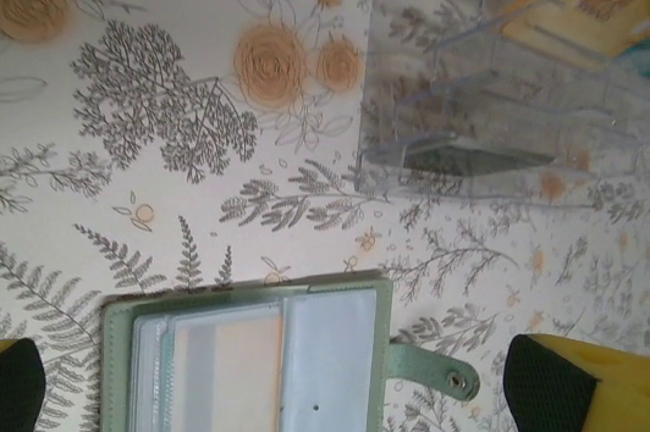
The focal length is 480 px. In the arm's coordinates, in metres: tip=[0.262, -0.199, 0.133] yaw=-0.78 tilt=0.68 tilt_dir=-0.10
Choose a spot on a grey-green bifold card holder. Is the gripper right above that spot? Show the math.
Grey-green bifold card holder: pixel (247, 382)
Spot straight below the gripper: (114, 260)
Error right in the image ~ 0.057 m
Error up in the image ~ -0.063 m
Image right, in the arm's axes = (cos(yaw), sin(yaw)) = (cos(-0.78), sin(-0.78)) = (0.711, -0.703)
Image up, in the arm's axes = (-sin(yaw), cos(yaw)) = (0.703, 0.711)
Move = error right * image right + error up * image up = 0.057 * (0.711, -0.703) + (-0.063) * (0.703, 0.711) = (-0.004, -0.085) m
New position = tip + move = (0.262, -0.199) + (-0.004, -0.085) = (0.258, -0.284) m
Distance to move = sqrt((-0.004)**2 + (-0.085)**2) = 0.085 m
Lined up (within 0.02 m)? 0.085 >= 0.02, so no
